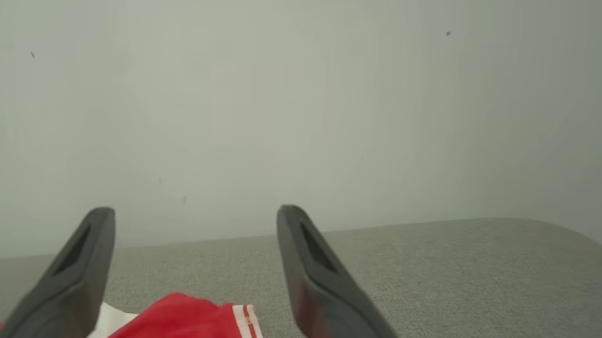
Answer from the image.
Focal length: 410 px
What depth does the camera see pixel <406, 237> at? Roughly is fine. -> 46 cm
Pixel <406, 237> is how far from pixel <597, 22>? Roughly is fine. -> 34 cm
Estimate, in the real 3D scene, the distance from pixel <455, 144> to pixel <435, 203>. Roughly is fine. -> 8 cm
Camera-to-pixel <455, 144> range? Roughly is fine. -> 58 cm
Find the real distance, not the image one, between pixel <381, 110> and pixel <525, 158>. Roughly is fine. -> 19 cm
Depth to pixel <525, 158>, please. Roughly is fine. -> 59 cm
Give me the range from the camera to pixel <597, 22>. Roughly is fine. -> 54 cm
